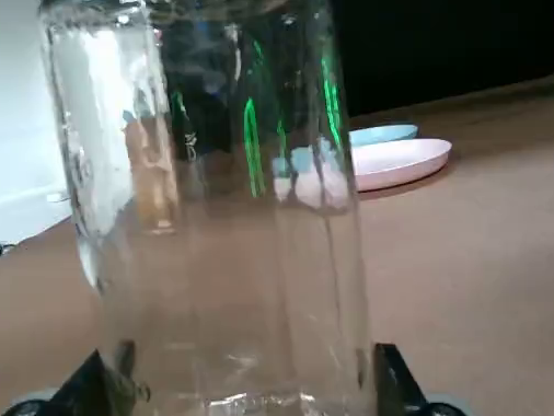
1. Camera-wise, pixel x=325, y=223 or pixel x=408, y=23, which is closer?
pixel x=325, y=223
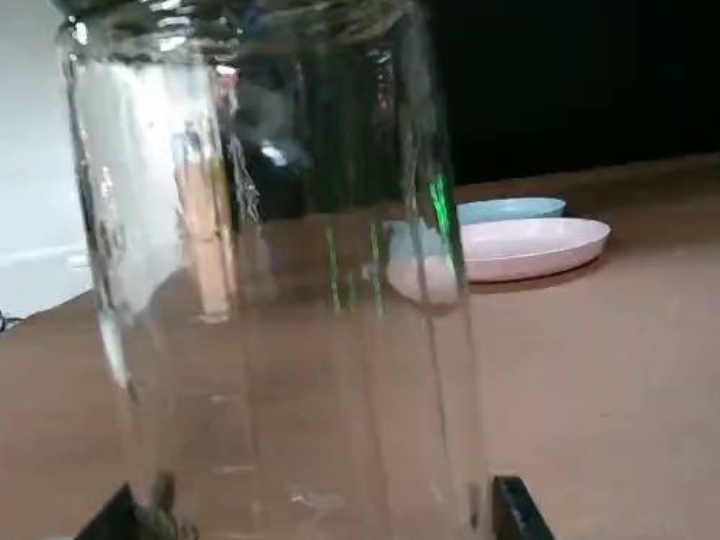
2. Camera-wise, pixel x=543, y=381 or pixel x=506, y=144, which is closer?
pixel x=543, y=381
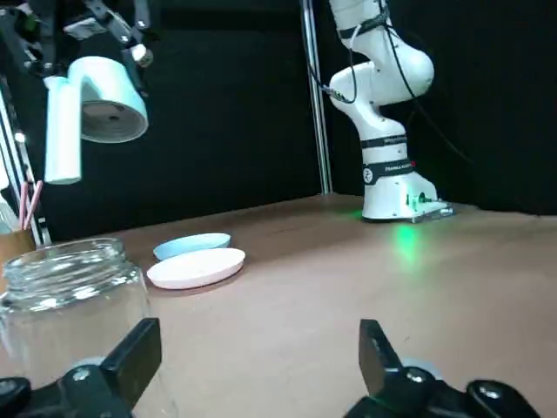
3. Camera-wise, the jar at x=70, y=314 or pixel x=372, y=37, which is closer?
the jar at x=70, y=314
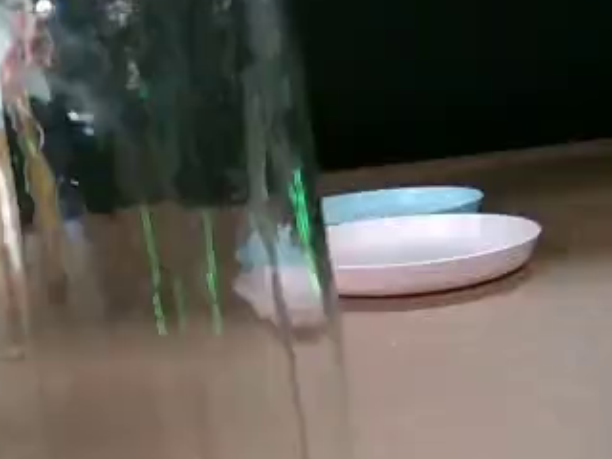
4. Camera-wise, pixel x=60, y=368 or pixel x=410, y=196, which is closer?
pixel x=60, y=368
